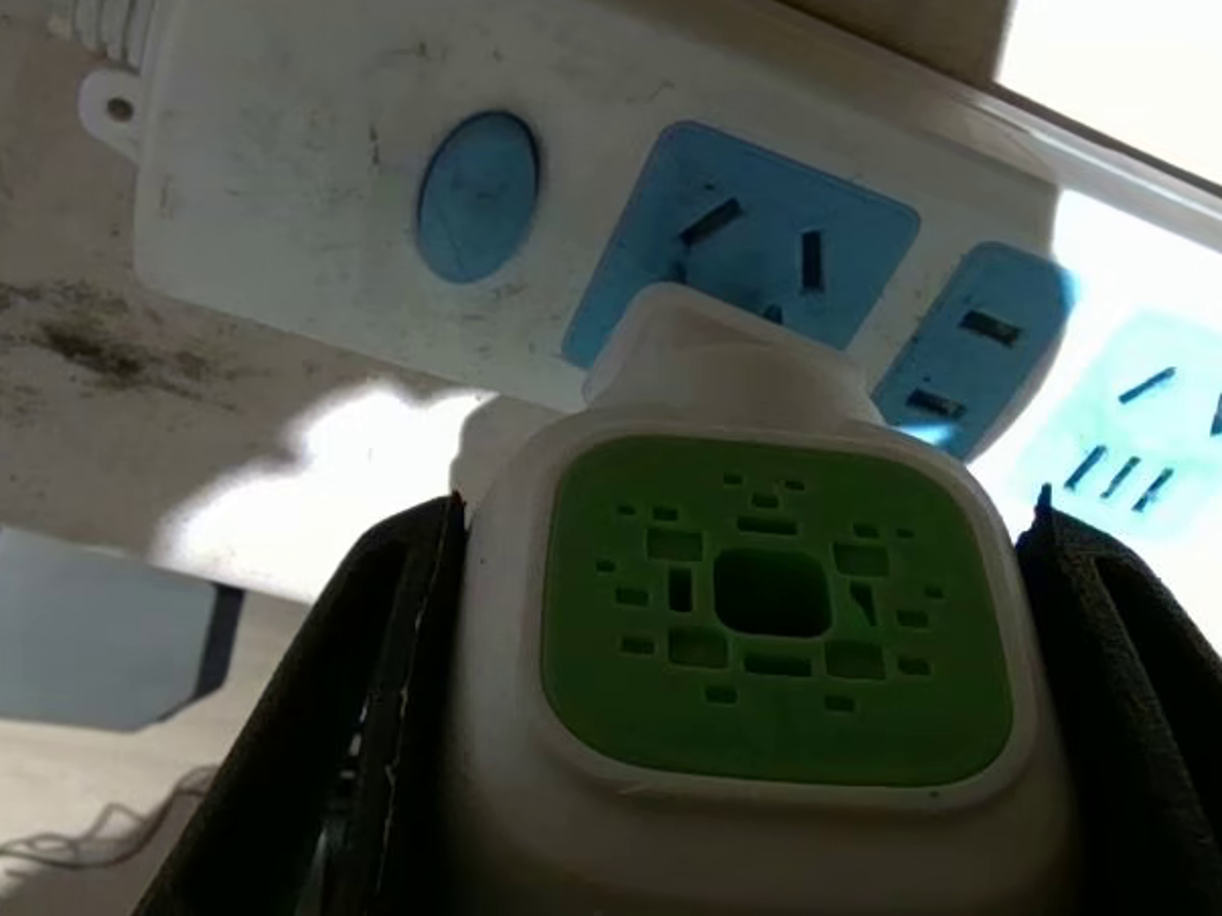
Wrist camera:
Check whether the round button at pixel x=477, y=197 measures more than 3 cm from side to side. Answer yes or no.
no
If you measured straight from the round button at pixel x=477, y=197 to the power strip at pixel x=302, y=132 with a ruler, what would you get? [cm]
approx. 2.1 cm
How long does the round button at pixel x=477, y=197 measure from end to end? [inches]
approx. 0.8 in
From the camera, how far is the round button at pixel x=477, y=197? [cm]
approx. 15.6 cm
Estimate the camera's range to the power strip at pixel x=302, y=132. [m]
approx. 0.150 m
